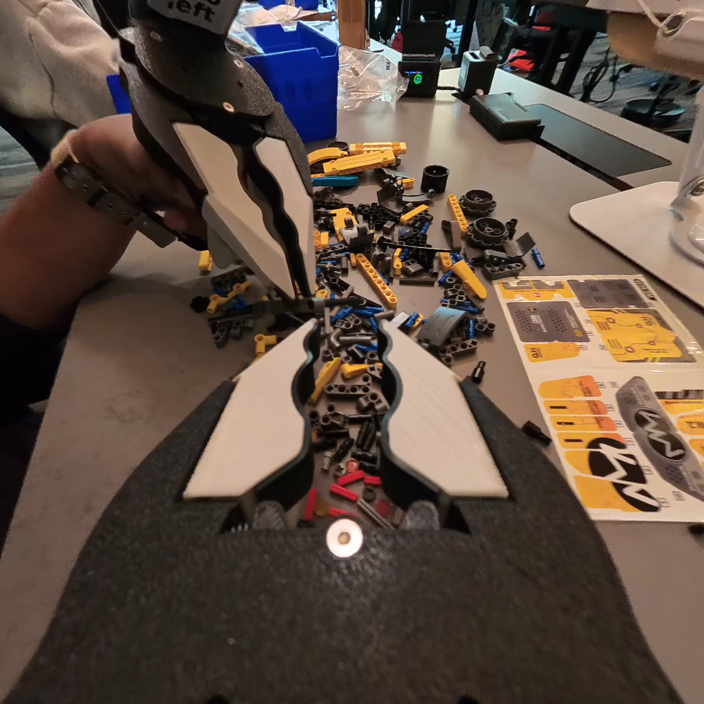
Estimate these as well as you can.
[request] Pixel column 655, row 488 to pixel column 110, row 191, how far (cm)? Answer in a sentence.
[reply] The actual distance between pixel column 655, row 488 and pixel column 110, row 191 is close to 40.7 centimetres.
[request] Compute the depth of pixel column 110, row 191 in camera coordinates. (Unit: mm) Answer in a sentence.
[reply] From the viewpoint of this photo, pixel column 110, row 191 is 225 millimetres away.
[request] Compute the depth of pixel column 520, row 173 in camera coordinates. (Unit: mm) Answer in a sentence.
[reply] Pixel column 520, row 173 lies at roughly 374 millimetres from the camera.
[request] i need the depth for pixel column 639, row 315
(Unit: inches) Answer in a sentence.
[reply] The camera is separated from pixel column 639, row 315 by 9.2 inches.
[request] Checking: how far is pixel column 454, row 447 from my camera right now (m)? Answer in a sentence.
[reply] Along the camera's viewing axis, pixel column 454, row 447 is 0.074 metres out.
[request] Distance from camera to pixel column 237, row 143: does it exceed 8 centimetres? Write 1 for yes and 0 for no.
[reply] 1
